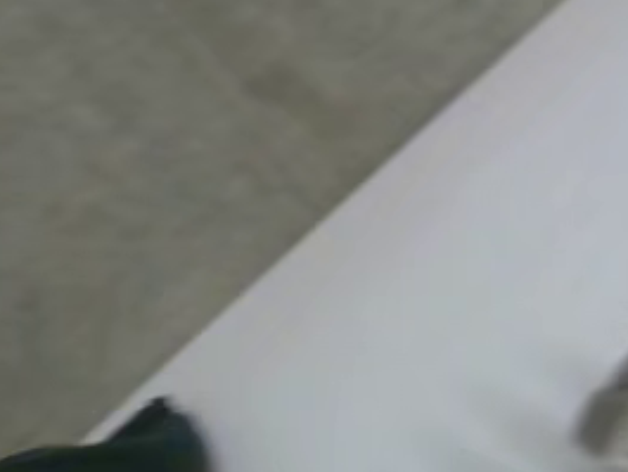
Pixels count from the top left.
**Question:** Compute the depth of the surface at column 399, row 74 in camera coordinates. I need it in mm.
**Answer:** Close to 768mm.

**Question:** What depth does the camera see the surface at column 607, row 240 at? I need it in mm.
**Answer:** Close to 407mm.

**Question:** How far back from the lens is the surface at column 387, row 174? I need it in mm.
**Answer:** Depth: 741mm.

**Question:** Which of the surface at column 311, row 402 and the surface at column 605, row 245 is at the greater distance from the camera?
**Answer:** The farther one is the surface at column 311, row 402.

